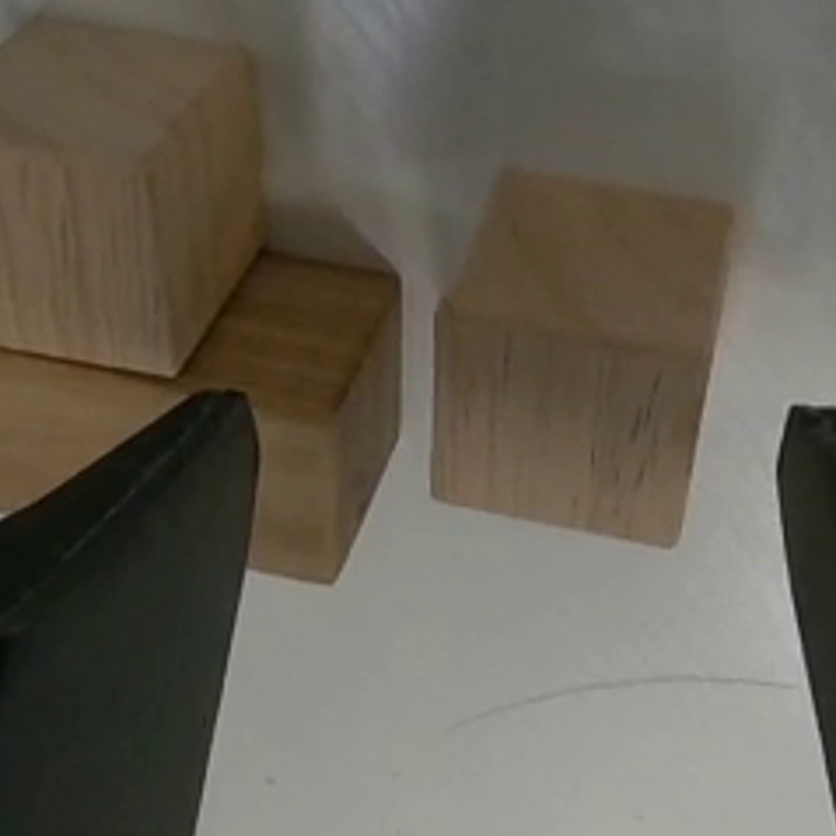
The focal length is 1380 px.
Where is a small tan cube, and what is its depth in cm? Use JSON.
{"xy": [89, 176], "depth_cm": 14.7}
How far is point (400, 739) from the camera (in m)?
0.242
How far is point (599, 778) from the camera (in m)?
0.236
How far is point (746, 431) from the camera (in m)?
0.185
